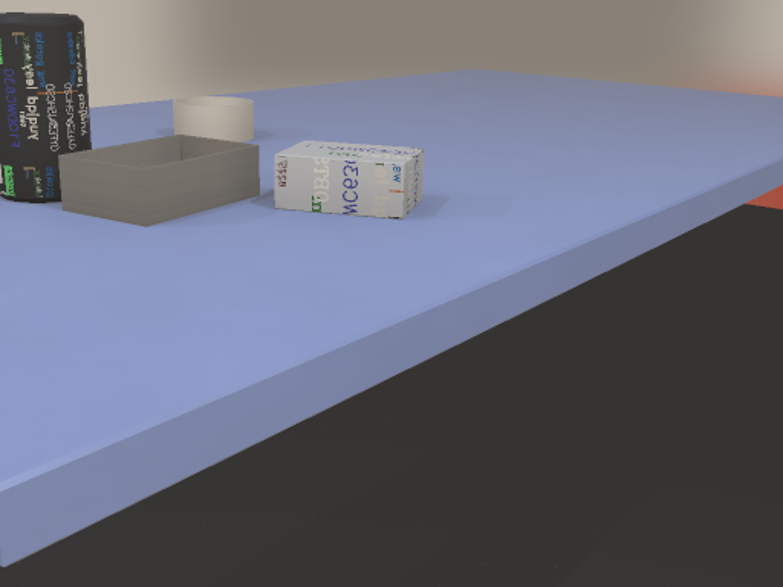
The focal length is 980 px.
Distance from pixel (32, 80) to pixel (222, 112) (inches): 11 inches
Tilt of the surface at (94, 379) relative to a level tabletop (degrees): 0 degrees
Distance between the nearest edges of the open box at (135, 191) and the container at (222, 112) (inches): 7 inches
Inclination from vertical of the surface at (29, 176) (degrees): 0 degrees
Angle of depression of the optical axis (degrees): 18 degrees
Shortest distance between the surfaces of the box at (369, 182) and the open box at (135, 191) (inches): 1 inch
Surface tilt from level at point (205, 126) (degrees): 90 degrees
